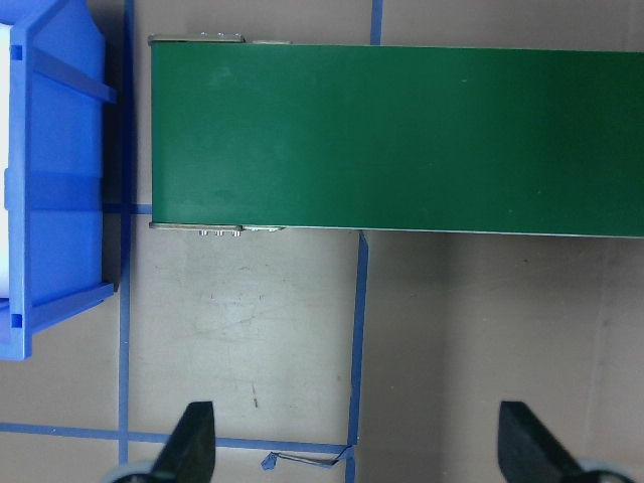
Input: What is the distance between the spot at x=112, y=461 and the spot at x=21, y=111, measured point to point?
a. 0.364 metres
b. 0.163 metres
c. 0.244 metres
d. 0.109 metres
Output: a
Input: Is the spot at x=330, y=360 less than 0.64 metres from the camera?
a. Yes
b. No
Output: a
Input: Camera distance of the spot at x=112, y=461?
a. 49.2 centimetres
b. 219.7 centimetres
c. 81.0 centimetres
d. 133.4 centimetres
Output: a
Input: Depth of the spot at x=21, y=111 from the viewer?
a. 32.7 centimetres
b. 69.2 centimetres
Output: a
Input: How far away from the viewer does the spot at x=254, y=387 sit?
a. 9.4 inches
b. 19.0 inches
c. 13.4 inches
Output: b
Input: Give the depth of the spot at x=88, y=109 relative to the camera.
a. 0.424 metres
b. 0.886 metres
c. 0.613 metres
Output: a
